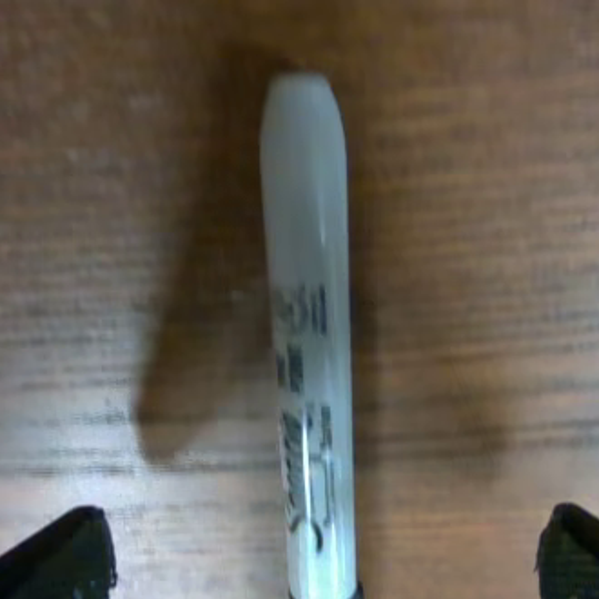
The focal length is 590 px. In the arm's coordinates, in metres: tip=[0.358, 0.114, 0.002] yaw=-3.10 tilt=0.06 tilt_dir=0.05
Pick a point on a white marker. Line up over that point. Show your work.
White marker: at (304, 142)
Spot straight below the gripper: (331, 528)
Offset right in the image ≈ -0.004 m
Offset up in the image ≈ 0.061 m
Image right, in the arm's axes = (cos(yaw), sin(yaw)) = (cos(-3.10), sin(-3.10)) = (-0.999, -0.042)
Image up, in the arm's axes = (-sin(yaw), cos(yaw)) = (0.042, -0.999)
Move = offset right × image right + offset up × image up = -0.004 × (-0.999, -0.042) + 0.061 × (0.042, -0.999) = (0.007, -0.061) m
Goal = tip + move = (0.358, 0.114) + (0.007, -0.061) = (0.365, 0.053) m
Distance to move = √(0.007² + (-0.061)²) = 0.061 m
Lined up to begin with (within 0.02 m)? 0.061 ≥ 0.02, so no
